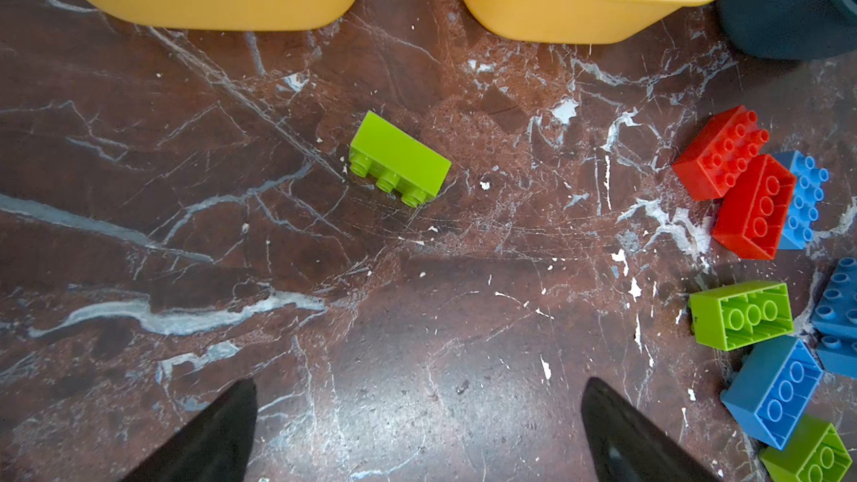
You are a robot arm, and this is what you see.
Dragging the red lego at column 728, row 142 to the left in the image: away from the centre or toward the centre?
toward the centre

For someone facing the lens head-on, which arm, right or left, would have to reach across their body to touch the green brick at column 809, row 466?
right

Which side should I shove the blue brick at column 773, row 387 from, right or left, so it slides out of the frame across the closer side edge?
left

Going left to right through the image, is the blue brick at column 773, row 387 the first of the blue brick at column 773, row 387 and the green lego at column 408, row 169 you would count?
no

